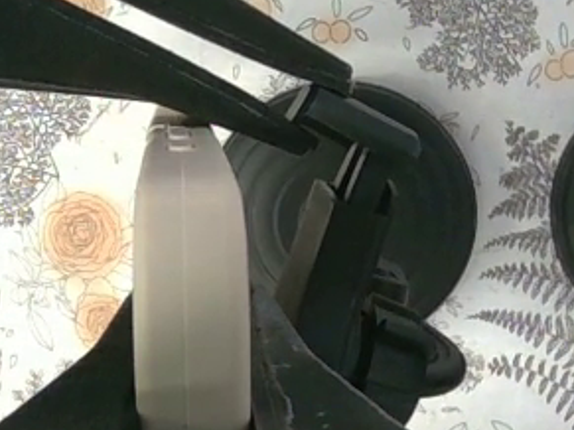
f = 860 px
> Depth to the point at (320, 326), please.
The point at (320, 326) lies at roughly 16.3 centimetres from the camera.
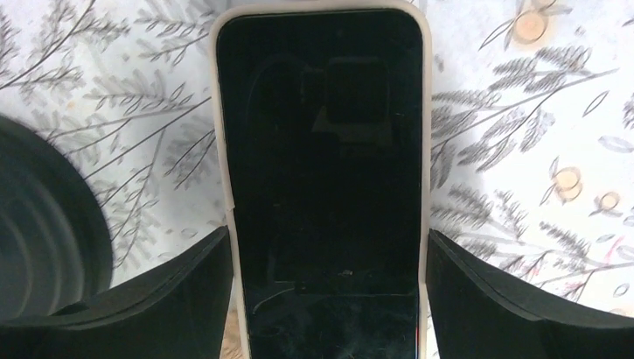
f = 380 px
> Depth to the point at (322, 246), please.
The point at (322, 246) lies at roughly 14.0 centimetres from the camera.
